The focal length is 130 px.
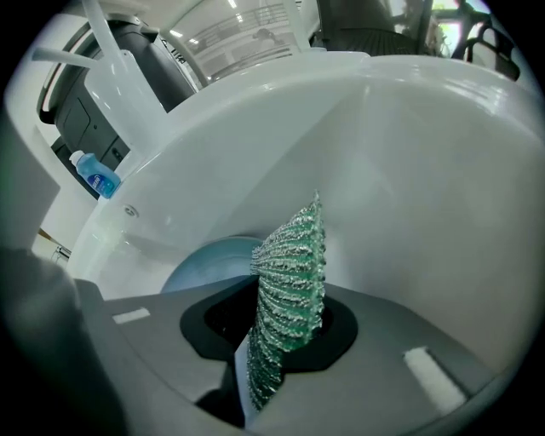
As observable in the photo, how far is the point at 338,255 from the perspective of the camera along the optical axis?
118 millimetres

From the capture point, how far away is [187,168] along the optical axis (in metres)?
0.091

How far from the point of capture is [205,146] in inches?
3.16

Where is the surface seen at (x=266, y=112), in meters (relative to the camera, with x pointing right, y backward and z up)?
(-0.004, -0.066, 0.061)

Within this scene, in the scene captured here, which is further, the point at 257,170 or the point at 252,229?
the point at 252,229

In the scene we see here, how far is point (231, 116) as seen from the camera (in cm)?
6.7

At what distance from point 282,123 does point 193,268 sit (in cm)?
20.7

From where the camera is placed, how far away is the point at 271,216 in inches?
5.03

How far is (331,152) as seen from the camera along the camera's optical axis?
0.080 metres

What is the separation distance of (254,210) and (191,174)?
0.065 m

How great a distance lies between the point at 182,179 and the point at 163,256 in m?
0.182

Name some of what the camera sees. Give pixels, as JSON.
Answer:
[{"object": "green scrubber", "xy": [290, 282]}]

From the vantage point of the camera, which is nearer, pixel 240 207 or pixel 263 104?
pixel 263 104

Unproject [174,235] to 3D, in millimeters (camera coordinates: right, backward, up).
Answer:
(-142, -158, -32)

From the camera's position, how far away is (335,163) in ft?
0.281

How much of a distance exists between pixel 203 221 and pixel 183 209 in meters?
0.026

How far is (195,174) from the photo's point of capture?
0.095 m

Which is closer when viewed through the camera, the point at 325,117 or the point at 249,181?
the point at 325,117
